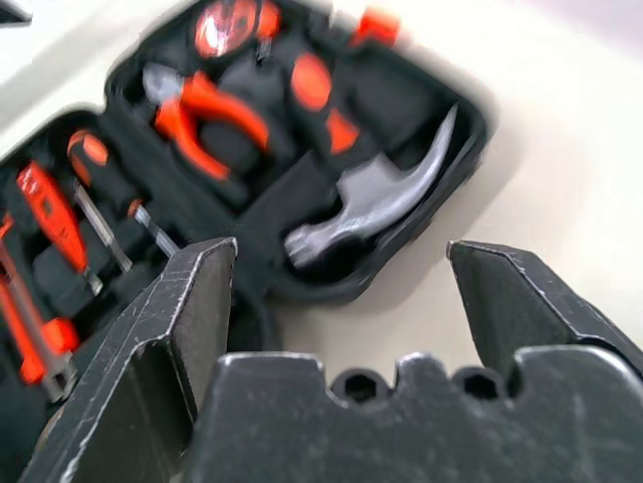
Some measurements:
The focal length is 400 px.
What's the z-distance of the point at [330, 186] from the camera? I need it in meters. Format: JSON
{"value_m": 0.199}
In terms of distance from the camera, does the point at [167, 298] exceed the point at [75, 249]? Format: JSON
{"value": false}
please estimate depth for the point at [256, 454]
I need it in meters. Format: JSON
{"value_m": 0.042}
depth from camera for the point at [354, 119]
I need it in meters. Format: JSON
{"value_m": 0.213}
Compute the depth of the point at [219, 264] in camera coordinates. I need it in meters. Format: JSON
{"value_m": 0.086}
